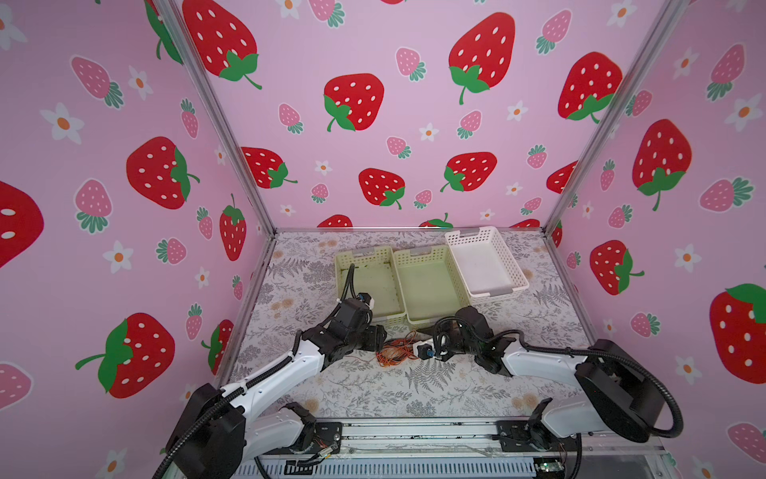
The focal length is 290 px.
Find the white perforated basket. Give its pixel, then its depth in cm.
(482, 265), 112.8 cm
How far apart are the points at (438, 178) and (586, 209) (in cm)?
53.6
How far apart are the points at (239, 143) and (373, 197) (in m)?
0.494
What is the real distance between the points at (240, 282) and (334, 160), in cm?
55.0
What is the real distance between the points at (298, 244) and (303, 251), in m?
0.046
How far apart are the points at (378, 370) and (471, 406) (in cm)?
27.9
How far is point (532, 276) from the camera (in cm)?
108.7
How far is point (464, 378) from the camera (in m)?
0.855
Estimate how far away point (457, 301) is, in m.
1.007
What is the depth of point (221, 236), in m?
0.926
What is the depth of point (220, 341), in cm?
92.3
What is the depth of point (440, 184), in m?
1.105
